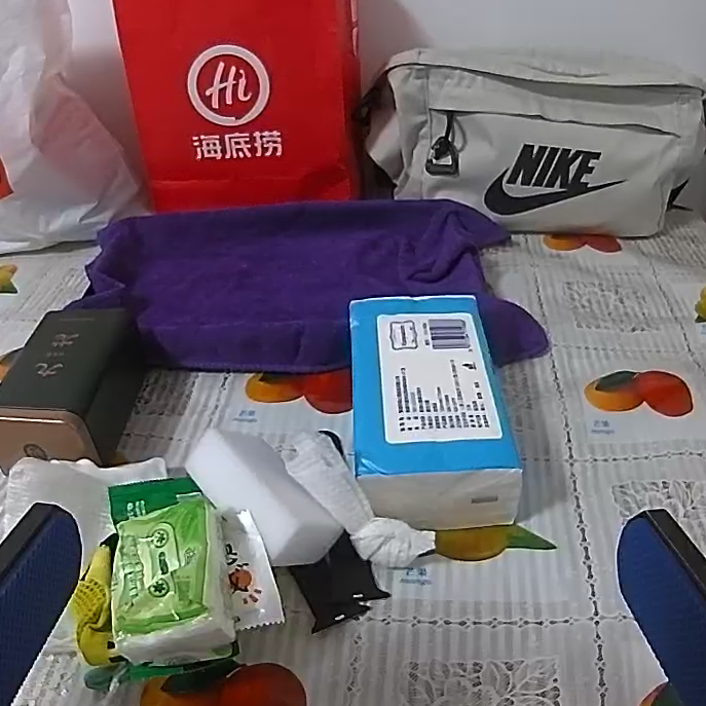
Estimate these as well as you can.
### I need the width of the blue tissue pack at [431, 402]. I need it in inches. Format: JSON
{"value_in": 3.4}

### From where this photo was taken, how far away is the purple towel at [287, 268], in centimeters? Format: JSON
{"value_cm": 58.5}

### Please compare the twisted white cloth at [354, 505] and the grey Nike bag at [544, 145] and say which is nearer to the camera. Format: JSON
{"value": "twisted white cloth"}

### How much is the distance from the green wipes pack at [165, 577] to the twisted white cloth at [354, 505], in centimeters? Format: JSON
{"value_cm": 10.5}

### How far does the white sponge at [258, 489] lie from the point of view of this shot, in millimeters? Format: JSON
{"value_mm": 307}

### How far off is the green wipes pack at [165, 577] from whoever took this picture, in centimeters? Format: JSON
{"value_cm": 26.5}

